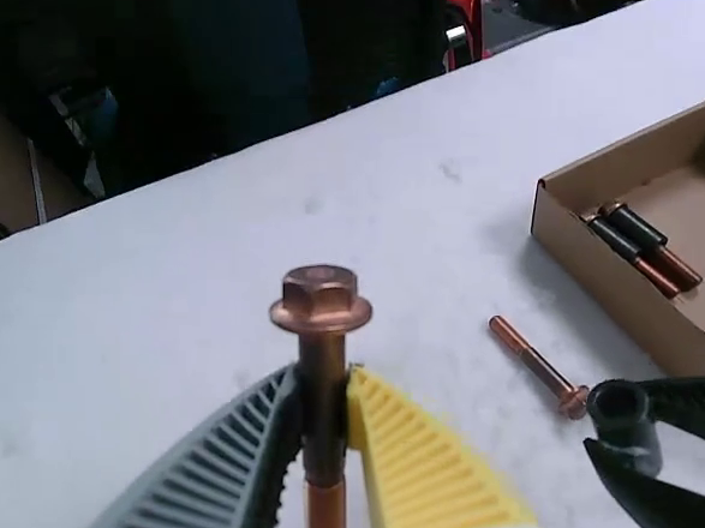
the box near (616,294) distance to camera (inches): 12
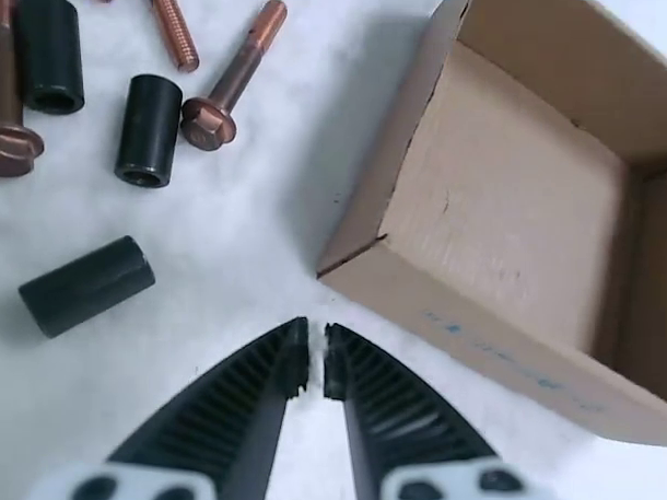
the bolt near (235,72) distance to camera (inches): 7
